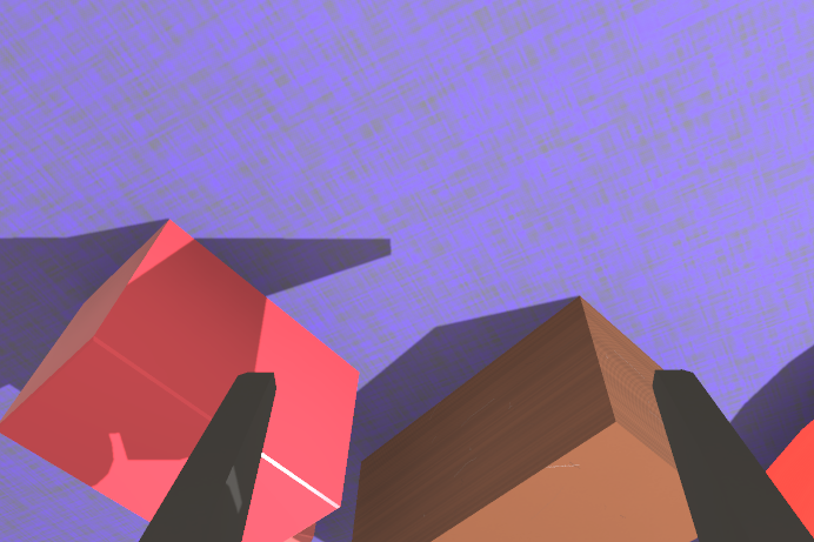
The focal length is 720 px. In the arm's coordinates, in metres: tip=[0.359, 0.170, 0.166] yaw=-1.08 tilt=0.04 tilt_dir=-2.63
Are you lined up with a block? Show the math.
Block: at (532, 462)
Spot straight below the gripper: (455, 204)
Offset right in the image ≈ 0.019 m
Offset up in the image ≈ -0.047 m
Image right, in the arm's axes = (cos(yaw), sin(yaw)) = (cos(-1.08), sin(-1.08)) = (0.471, -0.882)
Image up, in the arm's axes = (-sin(yaw), cos(yaw)) = (0.882, 0.471)
Move = offset right × image right + offset up × image up = 0.019 × (0.471, -0.882) + (-0.047) × (0.882, 0.471) = (-0.033, -0.039) m
New position = tip + move = (0.359, 0.170) + (-0.033, -0.039) = (0.326, 0.131) m
Length of the move = √((-0.033)² + (-0.039)²) = 0.051 m
Lined up (within 0.02 m)? 0.051 ≥ 0.02, so no
